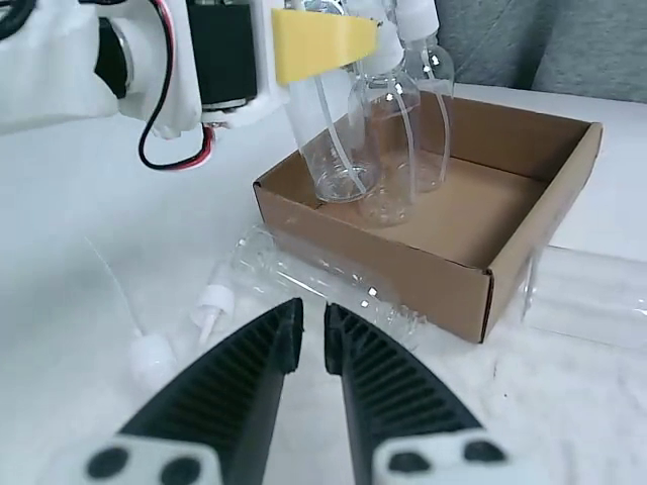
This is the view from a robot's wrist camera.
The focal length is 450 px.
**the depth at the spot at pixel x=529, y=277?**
It's roughly 10.3 in from the lens.

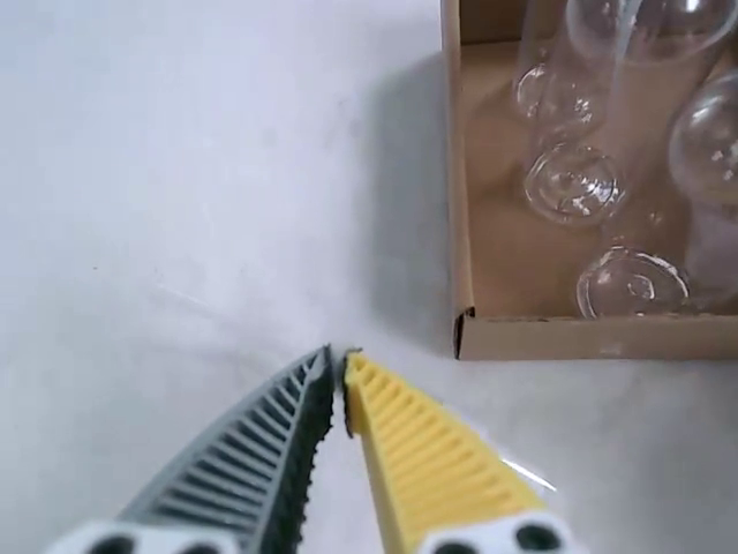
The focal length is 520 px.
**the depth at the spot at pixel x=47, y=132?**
It's roughly 10.2 in from the lens.

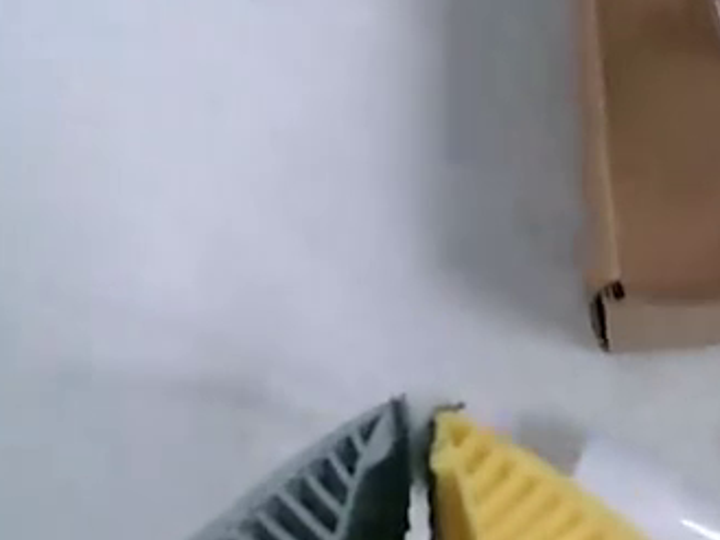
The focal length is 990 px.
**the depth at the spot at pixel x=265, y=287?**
It's roughly 8.4 in from the lens.

